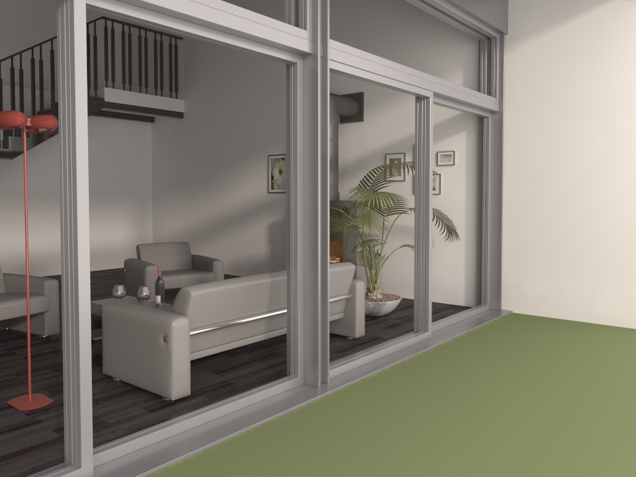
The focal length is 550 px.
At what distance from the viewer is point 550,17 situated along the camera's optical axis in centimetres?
577

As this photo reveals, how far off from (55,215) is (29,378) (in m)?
6.24

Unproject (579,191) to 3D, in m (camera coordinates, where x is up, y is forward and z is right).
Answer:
(0.26, 5.64, 2.68)

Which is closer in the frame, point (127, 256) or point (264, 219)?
point (264, 219)

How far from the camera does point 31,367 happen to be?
416 centimetres

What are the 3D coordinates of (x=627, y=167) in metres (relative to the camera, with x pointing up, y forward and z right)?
(0.49, 5.36, 3.01)

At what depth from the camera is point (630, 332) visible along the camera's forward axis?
521 cm

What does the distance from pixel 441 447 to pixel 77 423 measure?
1771mm

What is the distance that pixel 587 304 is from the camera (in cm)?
563

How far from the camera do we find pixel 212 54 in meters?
9.23

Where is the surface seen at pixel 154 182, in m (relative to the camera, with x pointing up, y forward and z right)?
(0.65, 10.39, -3.09)

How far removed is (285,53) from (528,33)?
3570 millimetres

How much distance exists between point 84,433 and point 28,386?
4.06ft

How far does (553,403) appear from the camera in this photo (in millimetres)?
3429

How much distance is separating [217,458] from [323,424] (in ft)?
2.17

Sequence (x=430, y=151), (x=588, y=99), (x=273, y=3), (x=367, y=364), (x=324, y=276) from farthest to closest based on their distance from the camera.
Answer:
(x=273, y=3), (x=588, y=99), (x=430, y=151), (x=367, y=364), (x=324, y=276)

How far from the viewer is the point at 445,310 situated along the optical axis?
6244 mm

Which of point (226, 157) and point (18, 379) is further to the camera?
point (226, 157)

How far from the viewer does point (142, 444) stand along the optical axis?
9.11 feet

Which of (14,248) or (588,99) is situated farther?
(14,248)

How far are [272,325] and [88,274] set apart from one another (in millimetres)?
1988

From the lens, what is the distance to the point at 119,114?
9.77 meters

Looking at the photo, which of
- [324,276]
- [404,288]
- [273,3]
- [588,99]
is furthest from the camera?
[273,3]
